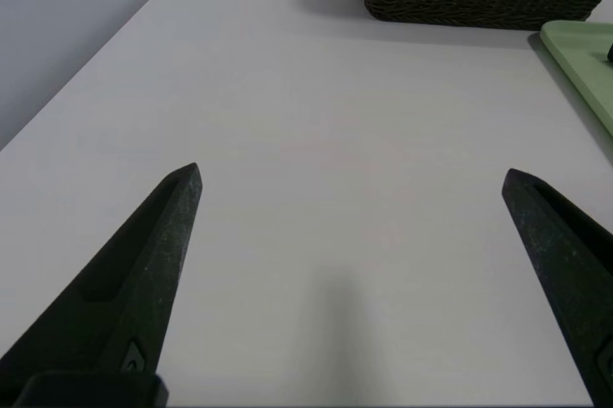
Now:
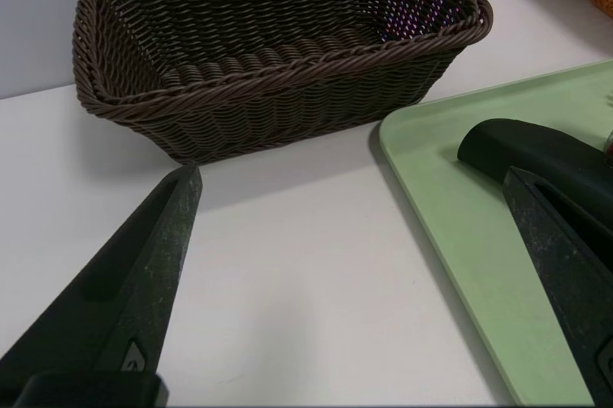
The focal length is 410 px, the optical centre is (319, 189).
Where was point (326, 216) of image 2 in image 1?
[488, 64]
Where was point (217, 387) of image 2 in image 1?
[391, 114]
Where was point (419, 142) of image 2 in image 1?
[574, 46]
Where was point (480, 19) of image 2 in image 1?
out of view
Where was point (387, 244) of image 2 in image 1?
[537, 86]
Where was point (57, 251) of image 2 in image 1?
[279, 35]
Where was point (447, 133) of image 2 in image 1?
[600, 47]
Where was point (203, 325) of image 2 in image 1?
[383, 87]
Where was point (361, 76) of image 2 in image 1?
out of view
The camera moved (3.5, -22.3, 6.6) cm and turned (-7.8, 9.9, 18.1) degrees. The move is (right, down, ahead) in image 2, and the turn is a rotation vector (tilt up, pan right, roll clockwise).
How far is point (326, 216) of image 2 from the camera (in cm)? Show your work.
Match in image 1: (488, 64)
Lens distortion: small
Corrected for the turn = (488, 64) rotated by (7.8, -9.9, -18.1) degrees = (363, -29)
Shift in y = -29 - 216 = -245 px
Pixels from centre = -29 - 189 = -218 px
Depth = (focal length · move down - pixels from centre · move ahead) / shift = (410 · (-22.3) - (-218) · 6.6) / (-245) = (-9143 - (-1438.8)) / (-245) = -7704.2 / (-245) = 31.4 cm
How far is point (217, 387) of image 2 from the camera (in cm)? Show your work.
Match in image 1: (391, 114)
Lens distortion: small
Corrected for the turn = (391, 114) rotated by (7.8, -9.9, -18.1) degrees = (285, 48)
Shift in y = 48 - 387 = -339 px
Pixels from centre = 48 - 189 = -141 px
Depth = (focal length · move down - pixels from centre · move ahead) / shift = (410 · (-22.3) - (-141) · 6.6) / (-339) = (-9143 - (-930.6)) / (-339) = -8212.4 / (-339) = 24.2 cm
